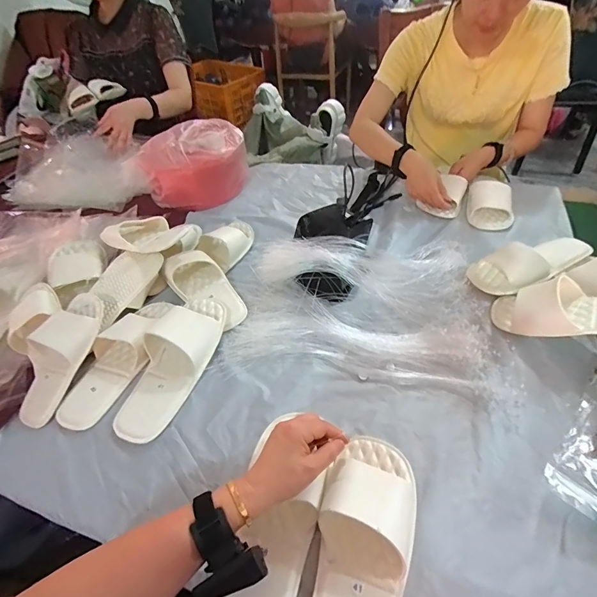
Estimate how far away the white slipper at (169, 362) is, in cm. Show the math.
Edges: (204, 299), (124, 441)
Physical size across the line of sight ≈ 27.3 cm
Apparent size = √((204 - 124)² + (441 - 299)²) = 163 px
Focal length ≈ 360 px
Distance = focal length · physical size / apparent size = 360 · 27.3 / 163 = 60.3 cm
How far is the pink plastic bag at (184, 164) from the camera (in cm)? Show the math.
Edges: (135, 160), (246, 160)
Physical size across the line of sight ≈ 30.9 cm
Apparent size = 246 - 135 = 111 px
Distance = focal length · physical size / apparent size = 360 · 30.9 / 111 = 100.2 cm
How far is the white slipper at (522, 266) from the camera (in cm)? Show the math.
Edges: (474, 286), (579, 240)
Physical size across the line of sight ≈ 21.3 cm
Apparent size = √((579 - 474)² + (286 - 240)²) = 115 px
Distance = focal length · physical size / apparent size = 360 · 21.3 / 115 = 66.7 cm
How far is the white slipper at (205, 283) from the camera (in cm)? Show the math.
Edges: (173, 255), (240, 323)
Physical size across the line of sight ≈ 18.6 cm
Apparent size = √((240 - 173)² + (323 - 255)²) = 95 px
Distance = focal length · physical size / apparent size = 360 · 18.6 / 95 = 70.5 cm
